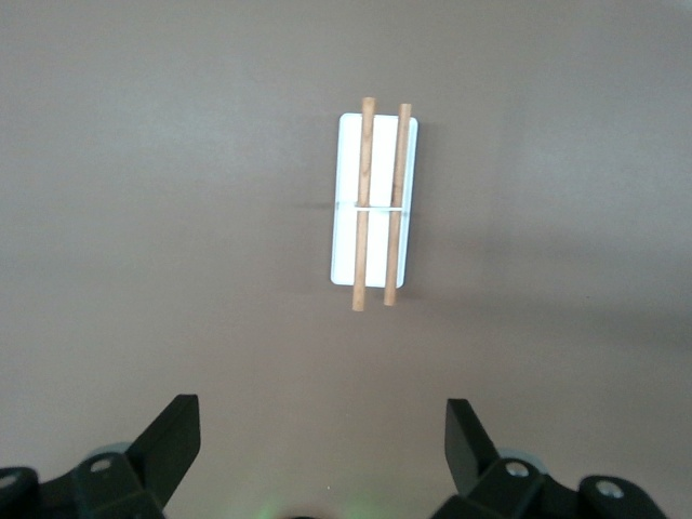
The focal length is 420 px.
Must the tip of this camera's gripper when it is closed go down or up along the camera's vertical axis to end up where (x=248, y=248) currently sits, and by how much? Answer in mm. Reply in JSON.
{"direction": "up", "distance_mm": 86}

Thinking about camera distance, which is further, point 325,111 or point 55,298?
point 55,298

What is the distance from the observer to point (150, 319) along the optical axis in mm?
638

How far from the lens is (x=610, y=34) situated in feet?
1.809

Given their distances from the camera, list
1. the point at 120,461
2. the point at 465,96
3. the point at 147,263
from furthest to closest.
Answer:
the point at 147,263
the point at 465,96
the point at 120,461

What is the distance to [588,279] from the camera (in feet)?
2.010

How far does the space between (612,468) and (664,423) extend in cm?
10.7

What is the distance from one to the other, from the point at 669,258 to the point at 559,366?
221mm

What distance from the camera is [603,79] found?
1.843 ft

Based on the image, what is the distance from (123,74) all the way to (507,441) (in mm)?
788

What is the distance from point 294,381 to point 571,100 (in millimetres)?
568

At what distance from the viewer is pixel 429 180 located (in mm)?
592

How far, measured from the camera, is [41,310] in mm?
638

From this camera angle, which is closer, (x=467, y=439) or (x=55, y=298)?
(x=467, y=439)

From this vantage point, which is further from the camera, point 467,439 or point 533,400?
point 533,400

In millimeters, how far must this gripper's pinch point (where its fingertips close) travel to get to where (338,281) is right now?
454

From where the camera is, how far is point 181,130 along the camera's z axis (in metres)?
0.585

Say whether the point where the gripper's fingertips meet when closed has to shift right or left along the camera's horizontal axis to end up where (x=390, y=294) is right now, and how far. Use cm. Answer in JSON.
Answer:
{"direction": "right", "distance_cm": 6.2}

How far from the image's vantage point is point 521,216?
599mm

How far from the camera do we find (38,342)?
25.49 inches

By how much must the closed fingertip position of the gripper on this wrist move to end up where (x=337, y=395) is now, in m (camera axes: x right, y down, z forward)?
(-0.008, 0.142, 0.490)

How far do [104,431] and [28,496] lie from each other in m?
0.691

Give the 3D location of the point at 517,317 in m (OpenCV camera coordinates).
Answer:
(0.251, 0.080, 0.626)

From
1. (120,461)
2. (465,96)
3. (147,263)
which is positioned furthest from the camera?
(147,263)

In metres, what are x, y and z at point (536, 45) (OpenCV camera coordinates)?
(0.251, -0.292, 0.556)

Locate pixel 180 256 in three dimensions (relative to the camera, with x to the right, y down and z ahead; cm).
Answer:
(-25.1, -1.1, 61.9)

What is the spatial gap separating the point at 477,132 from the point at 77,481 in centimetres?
58.4
